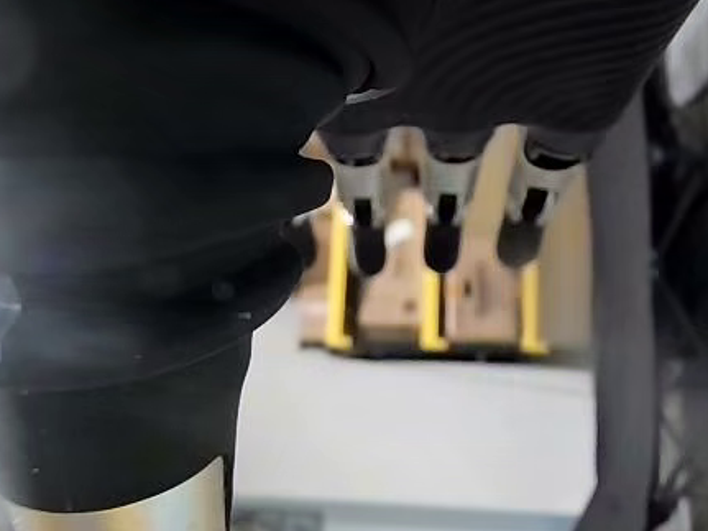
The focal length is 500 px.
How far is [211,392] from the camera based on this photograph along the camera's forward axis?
0.247 feet

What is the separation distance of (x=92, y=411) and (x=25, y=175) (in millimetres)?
33

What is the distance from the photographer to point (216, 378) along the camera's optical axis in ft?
0.25

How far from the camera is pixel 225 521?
0.310 ft

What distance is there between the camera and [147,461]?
0.240 feet

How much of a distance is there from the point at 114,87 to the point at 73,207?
0.041ft

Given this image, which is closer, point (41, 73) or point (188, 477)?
point (41, 73)

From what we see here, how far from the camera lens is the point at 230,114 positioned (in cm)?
5.7

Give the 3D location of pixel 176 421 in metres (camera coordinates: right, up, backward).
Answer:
(-0.026, -0.023, -0.073)

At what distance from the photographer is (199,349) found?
0.214 feet

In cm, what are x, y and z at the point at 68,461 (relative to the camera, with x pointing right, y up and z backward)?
(-4.0, -2.8, -6.9)

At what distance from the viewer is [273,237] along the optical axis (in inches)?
2.94

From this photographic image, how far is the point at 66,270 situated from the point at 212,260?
1.6 centimetres

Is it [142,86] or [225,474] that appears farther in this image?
[225,474]

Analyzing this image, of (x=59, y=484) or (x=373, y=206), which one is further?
(x=373, y=206)

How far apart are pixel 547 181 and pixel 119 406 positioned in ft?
0.37

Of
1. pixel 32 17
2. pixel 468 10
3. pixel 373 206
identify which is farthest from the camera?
pixel 373 206

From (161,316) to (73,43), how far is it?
0.03 m

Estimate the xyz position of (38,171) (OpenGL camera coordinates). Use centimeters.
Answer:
(-3.0, 0.9, -5.1)

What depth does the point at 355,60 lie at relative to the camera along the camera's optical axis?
0.06 metres

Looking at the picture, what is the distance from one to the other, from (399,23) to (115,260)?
44 millimetres

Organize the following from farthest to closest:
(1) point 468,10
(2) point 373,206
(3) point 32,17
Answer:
1. (2) point 373,206
2. (1) point 468,10
3. (3) point 32,17

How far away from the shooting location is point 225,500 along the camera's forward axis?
0.09 m
